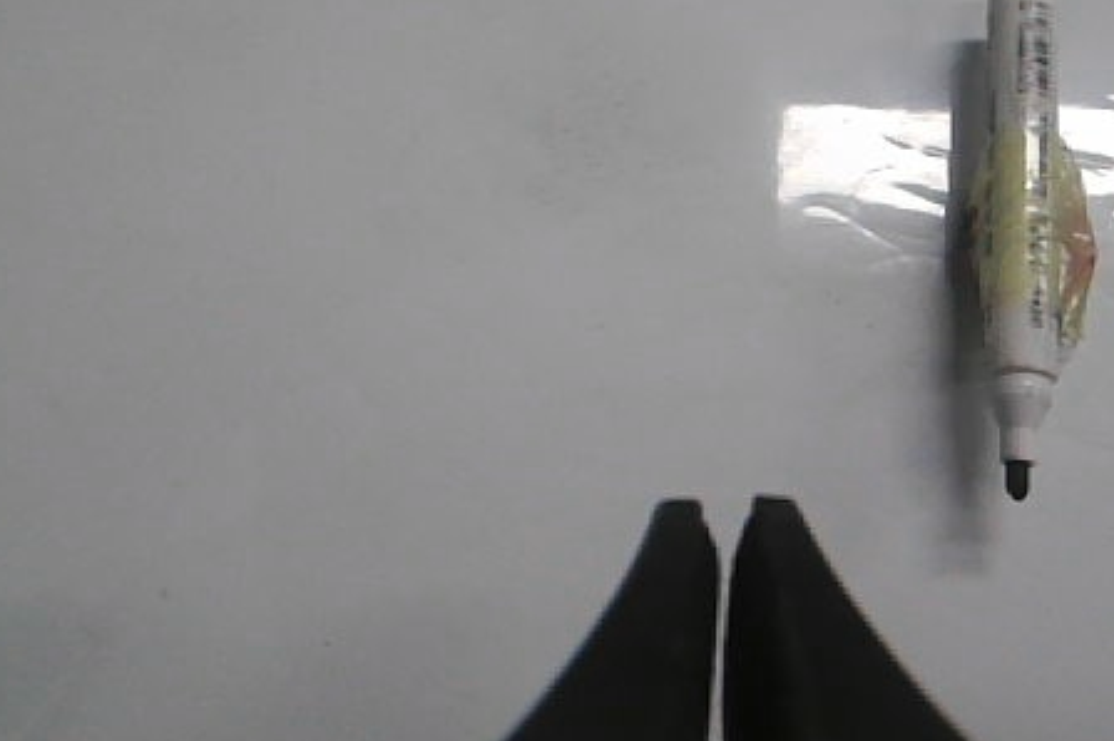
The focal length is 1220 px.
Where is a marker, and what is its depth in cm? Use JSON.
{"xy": [1025, 324], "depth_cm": 25.7}
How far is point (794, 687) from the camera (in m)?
0.08
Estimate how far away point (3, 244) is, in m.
0.28
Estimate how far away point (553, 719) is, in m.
0.08
